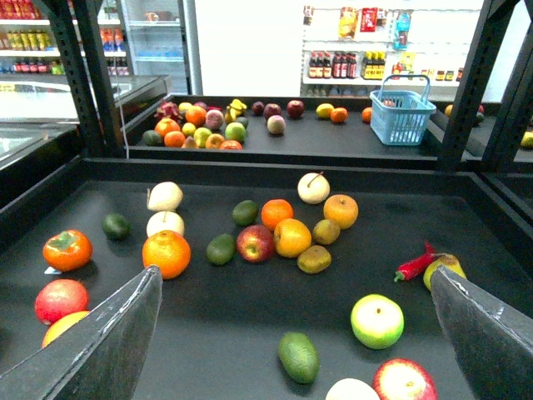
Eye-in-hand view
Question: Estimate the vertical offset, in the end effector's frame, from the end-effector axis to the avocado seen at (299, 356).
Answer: down by 37.3 centimetres

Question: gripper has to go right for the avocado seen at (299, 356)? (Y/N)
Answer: Y

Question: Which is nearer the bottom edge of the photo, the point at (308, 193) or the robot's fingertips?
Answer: the robot's fingertips

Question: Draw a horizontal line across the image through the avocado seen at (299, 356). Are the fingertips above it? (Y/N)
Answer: Y

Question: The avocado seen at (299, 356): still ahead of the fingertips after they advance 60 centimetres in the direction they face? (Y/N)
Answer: N

